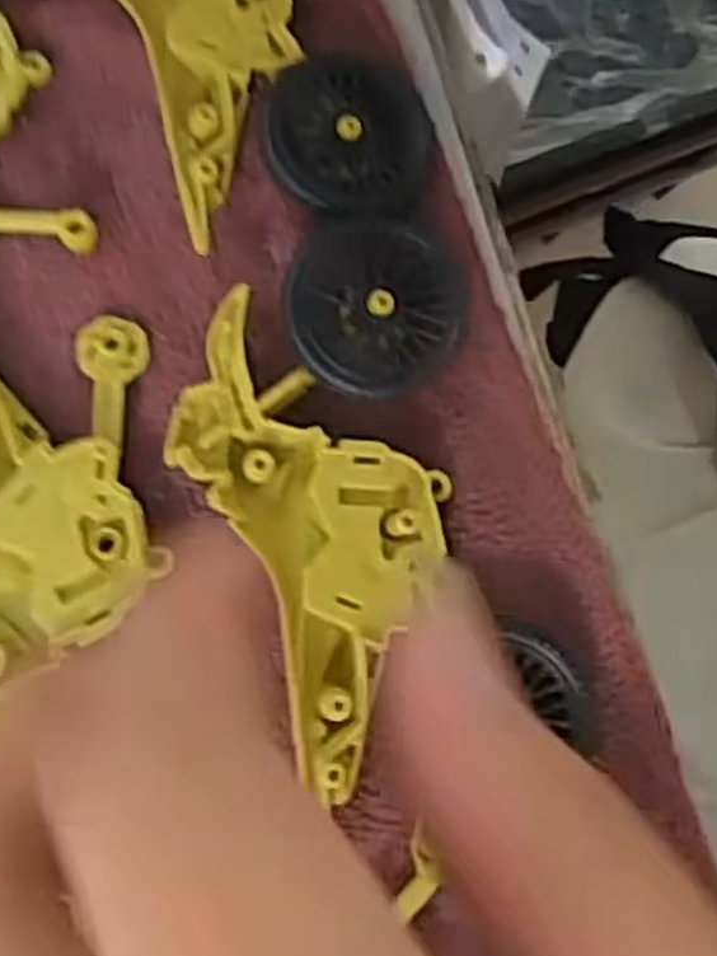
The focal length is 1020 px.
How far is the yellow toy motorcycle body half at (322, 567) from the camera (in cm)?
20.3
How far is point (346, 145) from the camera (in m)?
0.217
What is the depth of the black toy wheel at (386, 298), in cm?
21.2
